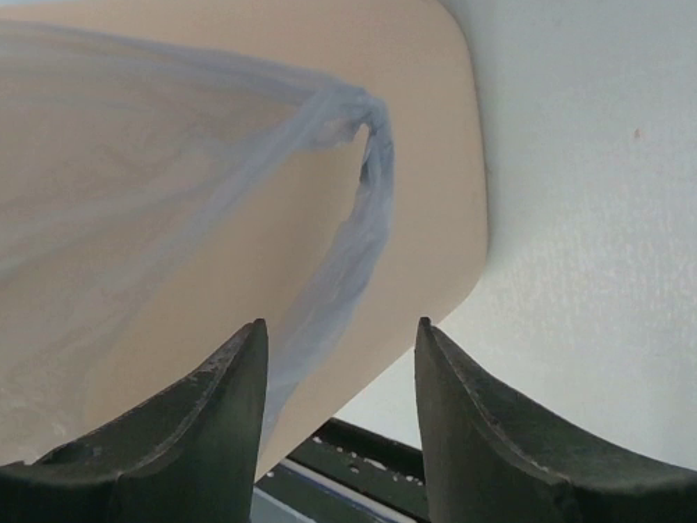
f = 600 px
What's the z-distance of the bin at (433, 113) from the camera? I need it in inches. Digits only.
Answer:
10.4
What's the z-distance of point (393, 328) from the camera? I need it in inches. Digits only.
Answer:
10.4
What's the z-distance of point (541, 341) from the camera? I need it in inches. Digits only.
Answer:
12.9
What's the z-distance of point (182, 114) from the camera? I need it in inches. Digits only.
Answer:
6.4
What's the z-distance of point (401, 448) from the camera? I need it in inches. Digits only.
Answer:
18.4
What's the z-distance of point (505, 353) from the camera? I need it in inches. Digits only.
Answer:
13.8
